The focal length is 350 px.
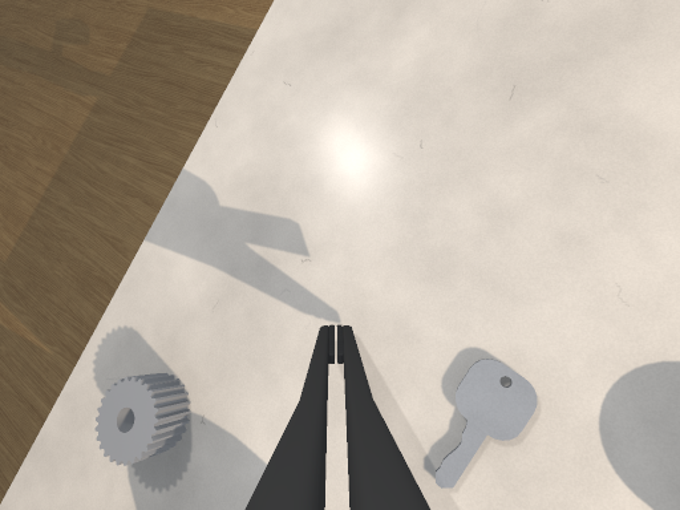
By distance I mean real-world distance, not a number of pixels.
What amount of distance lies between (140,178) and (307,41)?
1.260m

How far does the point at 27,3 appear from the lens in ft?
5.934

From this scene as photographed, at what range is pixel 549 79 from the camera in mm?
151

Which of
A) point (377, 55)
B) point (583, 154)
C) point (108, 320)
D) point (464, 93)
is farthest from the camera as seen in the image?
point (108, 320)

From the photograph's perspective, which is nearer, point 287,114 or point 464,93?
point 464,93

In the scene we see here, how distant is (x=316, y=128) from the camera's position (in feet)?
0.606

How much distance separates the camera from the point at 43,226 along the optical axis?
1.360 metres

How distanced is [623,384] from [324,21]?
0.727ft

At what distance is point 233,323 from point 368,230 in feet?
0.269

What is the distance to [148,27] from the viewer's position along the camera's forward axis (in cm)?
142.4

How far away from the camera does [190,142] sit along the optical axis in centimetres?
119.9

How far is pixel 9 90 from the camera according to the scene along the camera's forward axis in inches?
65.73

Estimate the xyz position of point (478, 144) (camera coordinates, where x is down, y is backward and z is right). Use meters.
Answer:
(-0.049, -0.154, 0.061)

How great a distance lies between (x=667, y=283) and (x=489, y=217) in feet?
0.206

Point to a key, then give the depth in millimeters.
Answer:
[486,413], 128 millimeters

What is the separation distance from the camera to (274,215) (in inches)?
7.13

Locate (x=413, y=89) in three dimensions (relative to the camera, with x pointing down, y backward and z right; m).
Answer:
(-0.081, -0.171, 0.036)

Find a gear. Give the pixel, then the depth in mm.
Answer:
(152, 417), 154 mm

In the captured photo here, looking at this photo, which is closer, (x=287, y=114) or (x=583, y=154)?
(x=583, y=154)
